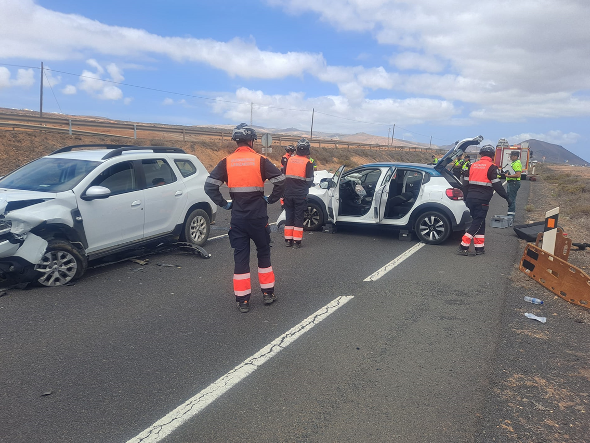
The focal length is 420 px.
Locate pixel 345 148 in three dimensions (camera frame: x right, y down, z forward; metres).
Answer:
(6.04, -8.67, 50.05)

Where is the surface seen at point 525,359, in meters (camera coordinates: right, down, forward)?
(2.05, 1.23, 3.73)

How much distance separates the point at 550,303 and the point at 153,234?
5.62 metres

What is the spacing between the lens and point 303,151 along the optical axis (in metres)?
7.80

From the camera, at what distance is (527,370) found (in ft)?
11.6

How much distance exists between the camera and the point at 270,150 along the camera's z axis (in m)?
28.6

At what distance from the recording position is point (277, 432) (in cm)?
274

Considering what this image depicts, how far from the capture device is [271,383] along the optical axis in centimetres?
331

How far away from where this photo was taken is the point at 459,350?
389 centimetres

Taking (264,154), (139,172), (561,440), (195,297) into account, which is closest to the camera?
(561,440)

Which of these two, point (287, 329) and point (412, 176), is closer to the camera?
point (287, 329)

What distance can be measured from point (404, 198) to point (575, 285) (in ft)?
13.3

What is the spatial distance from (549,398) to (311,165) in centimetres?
551

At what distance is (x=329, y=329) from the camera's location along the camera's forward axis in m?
4.30

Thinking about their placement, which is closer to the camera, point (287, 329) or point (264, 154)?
point (287, 329)

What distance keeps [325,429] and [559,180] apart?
37097 mm

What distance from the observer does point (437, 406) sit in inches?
120

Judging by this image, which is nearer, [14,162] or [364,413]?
[364,413]

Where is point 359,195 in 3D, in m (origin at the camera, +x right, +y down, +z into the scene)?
(1.40, -0.56, 9.07)

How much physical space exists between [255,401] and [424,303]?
2.77m

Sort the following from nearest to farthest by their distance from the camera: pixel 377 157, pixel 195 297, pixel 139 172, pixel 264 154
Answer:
pixel 195 297 → pixel 139 172 → pixel 264 154 → pixel 377 157

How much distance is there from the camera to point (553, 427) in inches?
112

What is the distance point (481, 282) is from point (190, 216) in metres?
4.79
